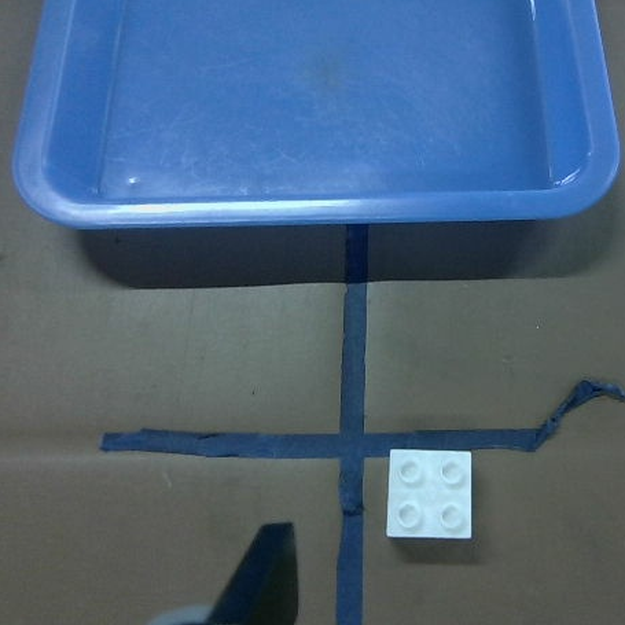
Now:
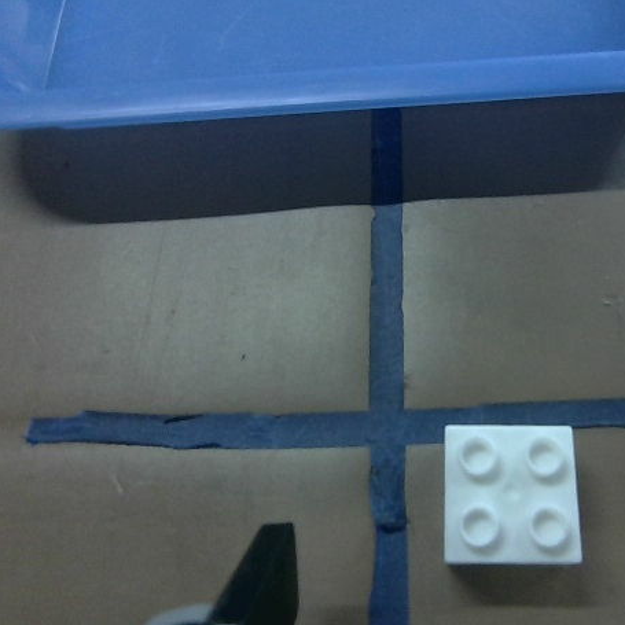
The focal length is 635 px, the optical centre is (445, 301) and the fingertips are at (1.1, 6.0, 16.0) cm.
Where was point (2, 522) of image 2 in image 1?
[86, 505]
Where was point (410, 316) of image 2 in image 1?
[369, 367]
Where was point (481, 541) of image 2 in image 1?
[409, 524]
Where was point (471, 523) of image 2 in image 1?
[404, 513]
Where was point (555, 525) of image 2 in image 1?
[456, 515]
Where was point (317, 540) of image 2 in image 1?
[304, 520]
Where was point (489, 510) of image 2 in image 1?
[415, 505]
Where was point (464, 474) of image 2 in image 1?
[401, 482]
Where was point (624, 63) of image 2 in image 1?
[522, 201]
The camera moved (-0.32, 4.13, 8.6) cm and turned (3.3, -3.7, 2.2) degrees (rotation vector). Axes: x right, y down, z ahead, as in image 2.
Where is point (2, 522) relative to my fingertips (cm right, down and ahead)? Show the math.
In image 1: (86, 505)
Lens distortion: small
Without the rotation = (86, 505) rotated by (-3.3, 3.7, -2.2) degrees = (140, 551)
Disparity in x = 140 − 2 = 138 px
Pixels from centre = 140 − 445 = -305 px
Depth = (focal length × move right − pixels from centre × move ahead) ÷ disparity = (635 × (-0.32) − (-305) × 8.6) ÷ 138 = (-203.2 − (-2623)) ÷ 138 = 2419.8 ÷ 138 = 17.5 cm
Right of the camera = (x − centre x) × depth ÷ focal length = (2 − 445) × 17.5 ÷ 635 = -12.2 cm
Down from the camera = (y − centre y) × depth ÷ focal length = (522 − 301) × 17.5 ÷ 635 = 6.1 cm
From the fingertips = (right, down, depth) − fingertips = (-12.2, 6.1, 17.5) − (1.1, 6.0, 16.0) = (-13.3, 0.1, 1.5) cm
Between the fingers? no
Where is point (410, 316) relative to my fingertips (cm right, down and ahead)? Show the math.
In image 1: (369, 367)
Lens distortion: small
Without the rotation = (369, 367) rotated by (-3.3, 3.7, -2.2) degrees = (413, 406)
Disparity in y = 406 − 316 = 90 px
Pixels from centre = 406 − 301 = 105 px
Depth = (focal length × move down − pixels from centre × move ahead) ÷ disparity = (635 × 4.13 − 105 × 8.6) ÷ 90 = (2622.55 − 903) ÷ 90 = 1719.55 ÷ 90 = 19.1 cm
Right of the camera = (x − centre x) × depth ÷ focal length = (410 − 445) × 19.1 ÷ 635 = -1.1 cm
Down from the camera = (y − centre y) × depth ÷ focal length = (316 − 301) × 19.1 ÷ 635 = 0.5 cm
From the fingertips = (right, down, depth) − fingertips = (-1.1, 0.5, 19.1) − (1.1, 6.0, 16.0) = (-2.2, -5.5, 3.1) cm
Between the fingers? no
